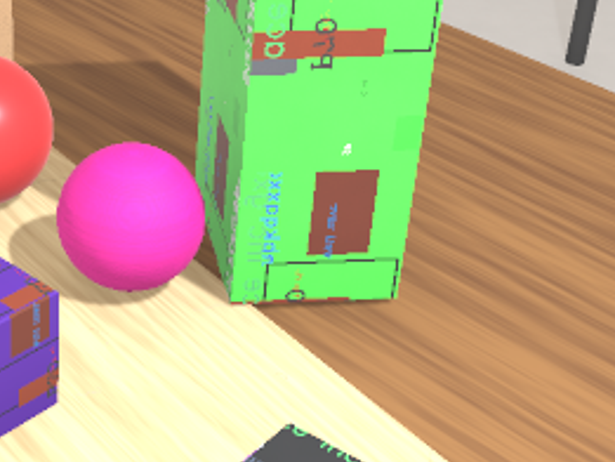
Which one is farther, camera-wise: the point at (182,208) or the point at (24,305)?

the point at (182,208)

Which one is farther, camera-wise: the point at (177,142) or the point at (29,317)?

the point at (177,142)

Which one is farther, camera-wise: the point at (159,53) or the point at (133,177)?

the point at (159,53)

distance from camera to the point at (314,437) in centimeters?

48.3 centimeters

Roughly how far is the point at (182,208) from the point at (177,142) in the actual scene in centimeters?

14.1 centimeters

